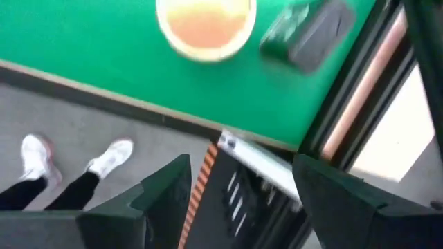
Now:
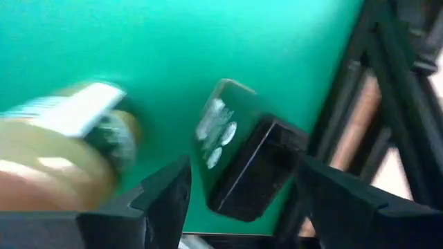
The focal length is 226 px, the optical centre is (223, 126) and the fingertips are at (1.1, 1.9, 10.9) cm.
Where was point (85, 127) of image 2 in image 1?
out of view
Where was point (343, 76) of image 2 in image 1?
[375, 18]
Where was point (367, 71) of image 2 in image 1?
[397, 10]
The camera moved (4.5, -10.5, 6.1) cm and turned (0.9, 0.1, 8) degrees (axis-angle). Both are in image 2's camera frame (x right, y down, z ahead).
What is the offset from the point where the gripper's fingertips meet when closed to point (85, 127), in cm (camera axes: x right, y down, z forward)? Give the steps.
Match in image 1: out of view, so can't triangulate
Depth ≈ 9.3 cm
Right of the camera = (x - centre x) * depth / focal length = (85 - 223) * 9.3 / 226 = -5.7 cm
Down from the camera = (y - centre y) * depth / focal length = (127 - 126) * 9.3 / 226 = 0.0 cm
Offset = (right, down, depth) - fingertips = (-5.7, 0.0, 9.3) - (1.1, 1.9, 10.9) = (-6.8, -1.9, -1.6) cm
If I closed now, would that point be between the fingertips? no
